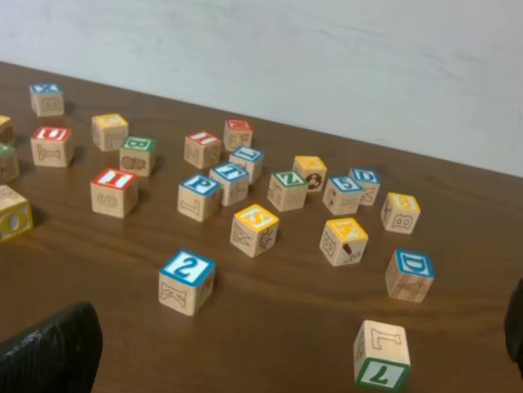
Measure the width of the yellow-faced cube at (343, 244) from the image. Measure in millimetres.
45 millimeters
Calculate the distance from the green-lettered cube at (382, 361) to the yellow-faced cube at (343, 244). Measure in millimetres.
116 millimeters
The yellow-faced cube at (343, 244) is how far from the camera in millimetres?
358 millimeters
